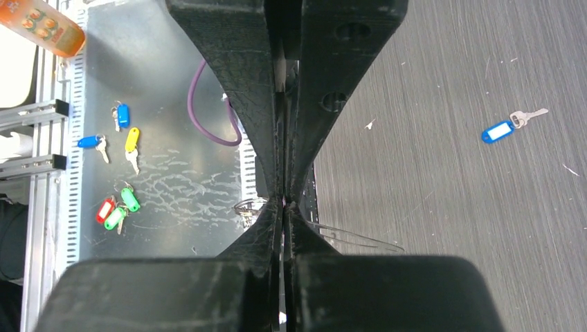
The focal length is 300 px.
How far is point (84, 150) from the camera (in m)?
0.602
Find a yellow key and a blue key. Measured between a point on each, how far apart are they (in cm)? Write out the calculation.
Yellow key: pixel (133, 134), depth ~ 57.7 cm
Blue key: pixel (498, 131), depth ~ 45.3 cm
Difference in the image plane ~ 62.2 cm
Depth difference = 57.7 - 45.3 = 12.4 cm
Straight-line distance = sqrt(difference in the image plane**2 + depth difference**2) = sqrt(62.2**2 + 12.4**2) = 63.4 cm
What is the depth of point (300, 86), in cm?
9.1
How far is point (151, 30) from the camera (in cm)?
61.3
